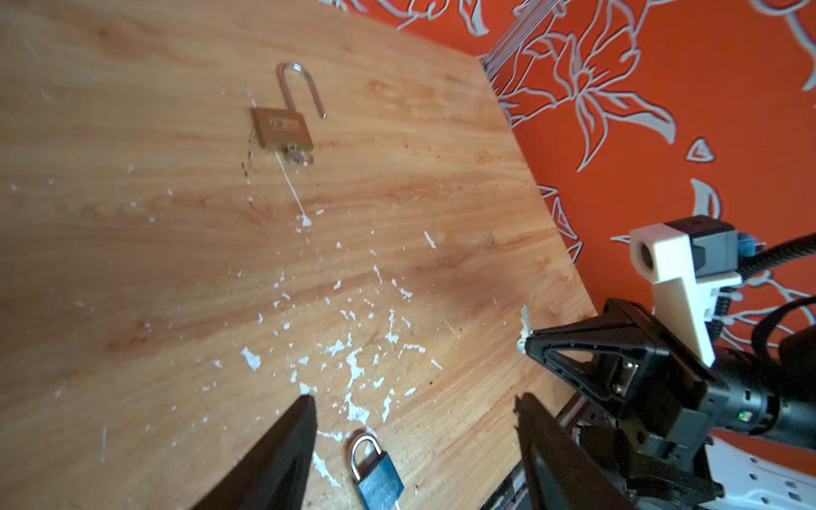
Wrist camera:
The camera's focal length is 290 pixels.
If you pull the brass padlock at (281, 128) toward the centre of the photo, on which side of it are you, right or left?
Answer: right
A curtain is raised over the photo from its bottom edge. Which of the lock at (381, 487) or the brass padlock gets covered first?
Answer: the lock
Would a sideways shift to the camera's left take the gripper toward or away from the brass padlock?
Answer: toward
